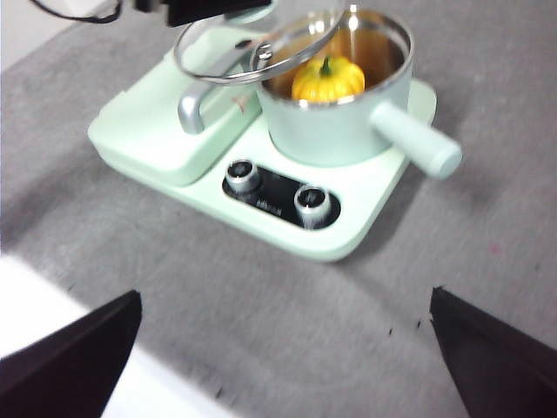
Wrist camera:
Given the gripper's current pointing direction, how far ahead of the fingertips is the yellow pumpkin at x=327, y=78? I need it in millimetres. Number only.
324
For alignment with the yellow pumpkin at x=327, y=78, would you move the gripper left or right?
right
